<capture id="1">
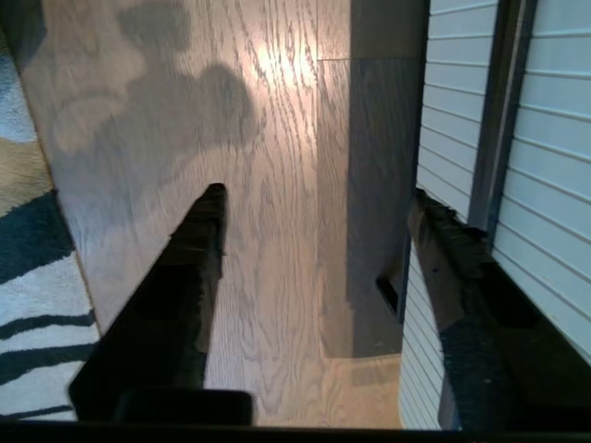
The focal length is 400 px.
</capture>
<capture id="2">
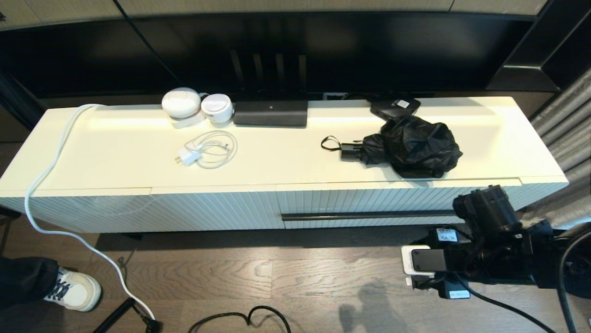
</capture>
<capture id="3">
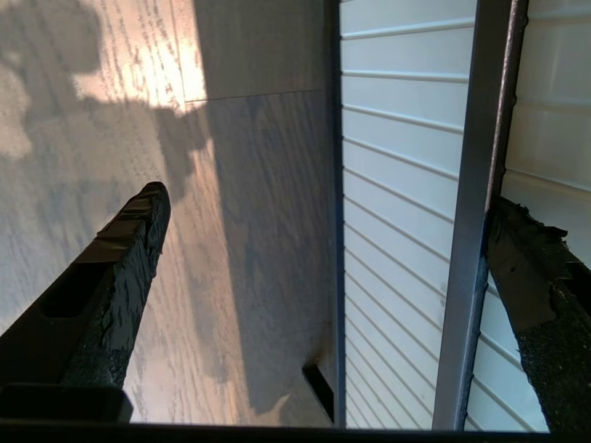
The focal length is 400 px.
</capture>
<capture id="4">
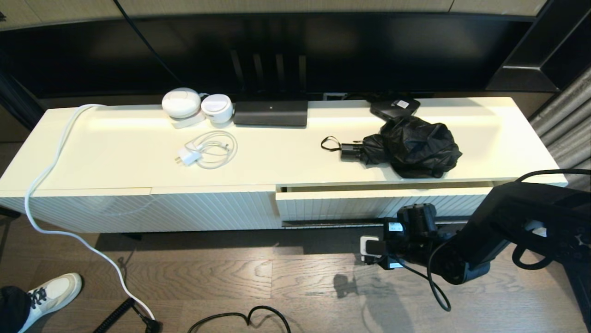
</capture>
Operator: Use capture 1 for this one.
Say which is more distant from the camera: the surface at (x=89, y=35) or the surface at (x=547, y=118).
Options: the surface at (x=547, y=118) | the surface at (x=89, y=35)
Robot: the surface at (x=89, y=35)
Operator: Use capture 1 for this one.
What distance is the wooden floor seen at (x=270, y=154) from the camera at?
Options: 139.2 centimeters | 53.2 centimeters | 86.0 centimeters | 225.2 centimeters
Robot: 53.2 centimeters
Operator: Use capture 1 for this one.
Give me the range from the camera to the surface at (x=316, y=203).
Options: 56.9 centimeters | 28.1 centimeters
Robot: 56.9 centimeters
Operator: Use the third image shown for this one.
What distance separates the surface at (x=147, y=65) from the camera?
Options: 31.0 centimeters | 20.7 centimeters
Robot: 31.0 centimeters
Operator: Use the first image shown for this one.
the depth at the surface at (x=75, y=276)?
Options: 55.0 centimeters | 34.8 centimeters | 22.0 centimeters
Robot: 55.0 centimeters
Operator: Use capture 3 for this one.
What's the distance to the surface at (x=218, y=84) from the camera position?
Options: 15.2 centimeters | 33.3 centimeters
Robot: 33.3 centimeters
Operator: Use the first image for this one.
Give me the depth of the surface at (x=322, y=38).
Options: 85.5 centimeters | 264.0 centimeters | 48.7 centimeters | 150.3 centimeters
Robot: 48.7 centimeters
